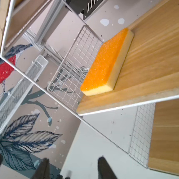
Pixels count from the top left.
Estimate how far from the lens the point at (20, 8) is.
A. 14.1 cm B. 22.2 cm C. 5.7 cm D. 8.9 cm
A
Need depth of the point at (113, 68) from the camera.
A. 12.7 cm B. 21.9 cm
B
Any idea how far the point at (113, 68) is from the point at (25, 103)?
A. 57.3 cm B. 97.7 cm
A
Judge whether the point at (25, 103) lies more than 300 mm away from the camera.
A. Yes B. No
A
